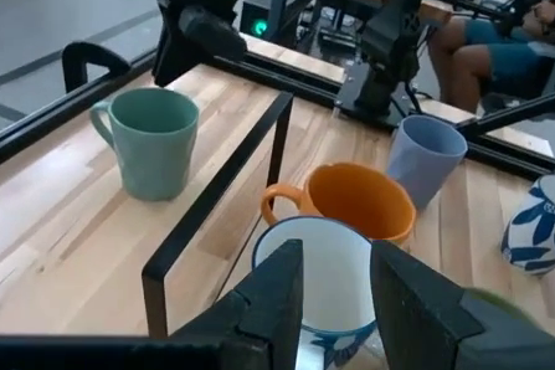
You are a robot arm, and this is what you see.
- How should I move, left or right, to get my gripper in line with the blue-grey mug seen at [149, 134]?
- Left for the blue-grey mug seen at [149, 134].
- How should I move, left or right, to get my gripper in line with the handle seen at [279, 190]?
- Left for the handle seen at [279, 190].
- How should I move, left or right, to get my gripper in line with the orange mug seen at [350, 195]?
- Right for the orange mug seen at [350, 195].
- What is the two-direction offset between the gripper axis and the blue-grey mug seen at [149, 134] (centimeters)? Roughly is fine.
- In the gripper's frame, pointing the fingers straight at the blue-grey mug seen at [149, 134] calls for a shift of 16 centimeters to the left and 3 centimeters down.
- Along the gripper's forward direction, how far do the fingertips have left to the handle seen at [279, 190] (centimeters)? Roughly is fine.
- 20 centimeters from the fingertips.
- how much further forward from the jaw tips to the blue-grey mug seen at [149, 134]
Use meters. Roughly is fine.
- The blue-grey mug seen at [149, 134] is 0.28 meters ahead.
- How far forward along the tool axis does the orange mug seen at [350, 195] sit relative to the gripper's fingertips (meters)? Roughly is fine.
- Something like 0.23 meters.
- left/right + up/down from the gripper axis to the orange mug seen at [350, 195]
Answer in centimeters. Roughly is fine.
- To center the orange mug seen at [350, 195] on the tool axis, the gripper moves 3 centimeters to the right and 7 centimeters down.
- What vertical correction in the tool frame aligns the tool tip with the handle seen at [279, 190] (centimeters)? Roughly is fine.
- For the arm to point straight at the handle seen at [279, 190], its up/down shift in the gripper frame is 5 centimeters down.
